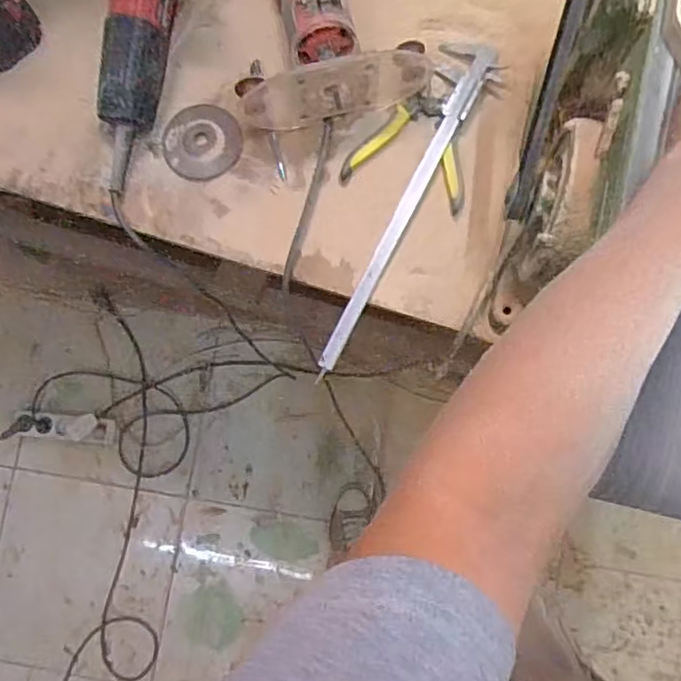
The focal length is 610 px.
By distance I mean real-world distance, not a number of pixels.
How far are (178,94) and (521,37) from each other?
38.9 cm

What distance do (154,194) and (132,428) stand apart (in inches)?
30.73

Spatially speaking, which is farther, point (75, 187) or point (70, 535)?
point (70, 535)

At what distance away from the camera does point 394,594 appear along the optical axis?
0.692ft

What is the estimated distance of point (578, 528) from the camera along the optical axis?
125.4 cm

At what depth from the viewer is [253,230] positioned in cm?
65.3

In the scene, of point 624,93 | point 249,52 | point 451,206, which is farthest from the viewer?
point 249,52

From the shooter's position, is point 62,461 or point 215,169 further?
point 62,461

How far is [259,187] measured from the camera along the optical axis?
2.178ft

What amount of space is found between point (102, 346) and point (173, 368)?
0.17m

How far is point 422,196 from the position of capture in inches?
25.70

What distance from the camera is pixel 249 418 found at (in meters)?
1.31

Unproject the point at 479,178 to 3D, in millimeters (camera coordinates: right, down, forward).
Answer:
(147, -173, 657)

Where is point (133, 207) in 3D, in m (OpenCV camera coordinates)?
(-0.227, -0.145, 0.662)

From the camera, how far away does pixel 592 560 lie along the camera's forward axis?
1241mm

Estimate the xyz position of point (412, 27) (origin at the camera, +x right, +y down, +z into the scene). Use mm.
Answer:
(80, -352, 694)

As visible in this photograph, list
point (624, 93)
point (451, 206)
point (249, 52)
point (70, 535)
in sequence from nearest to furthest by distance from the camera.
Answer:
1. point (624, 93)
2. point (451, 206)
3. point (249, 52)
4. point (70, 535)

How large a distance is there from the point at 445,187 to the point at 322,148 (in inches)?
5.48

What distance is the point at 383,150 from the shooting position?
66.7 cm

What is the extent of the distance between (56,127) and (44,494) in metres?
0.92

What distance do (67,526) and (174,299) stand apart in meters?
0.55

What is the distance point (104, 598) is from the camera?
1272mm

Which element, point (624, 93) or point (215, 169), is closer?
point (624, 93)
